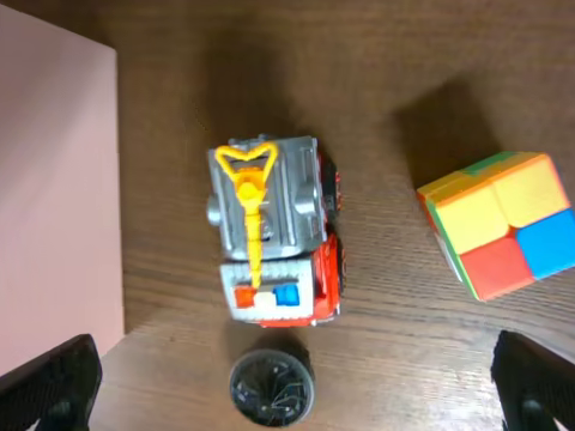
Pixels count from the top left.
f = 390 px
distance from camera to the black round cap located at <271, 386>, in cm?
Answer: 22.9 centimetres
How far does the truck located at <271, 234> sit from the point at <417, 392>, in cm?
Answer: 15.5 centimetres
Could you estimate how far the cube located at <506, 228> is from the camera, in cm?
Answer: 16.8 centimetres
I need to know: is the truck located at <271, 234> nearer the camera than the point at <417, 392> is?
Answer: yes
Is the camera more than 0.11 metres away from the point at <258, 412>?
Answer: yes
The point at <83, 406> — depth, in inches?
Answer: 3.5 inches
